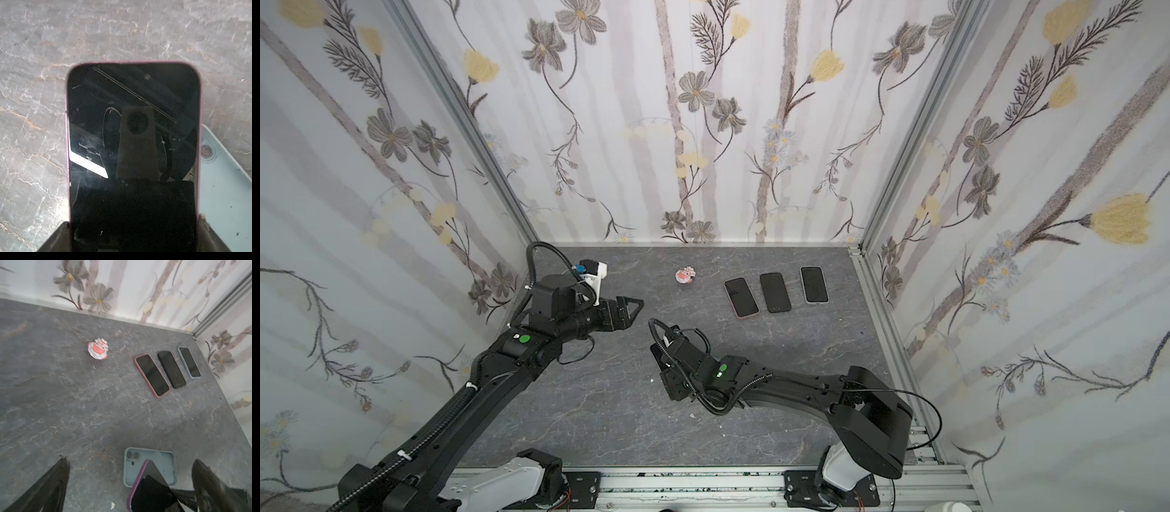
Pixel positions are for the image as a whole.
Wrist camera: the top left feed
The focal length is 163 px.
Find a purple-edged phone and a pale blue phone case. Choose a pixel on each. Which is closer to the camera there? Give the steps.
Purple-edged phone: at (133, 149), depth ≈ 8.4 cm
Pale blue phone case: at (245, 212), depth ≈ 17.4 cm
Depths: 8.4 < 17.4
Closer: purple-edged phone
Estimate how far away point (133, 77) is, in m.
0.082
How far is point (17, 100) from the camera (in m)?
0.242
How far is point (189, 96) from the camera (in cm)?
8.1
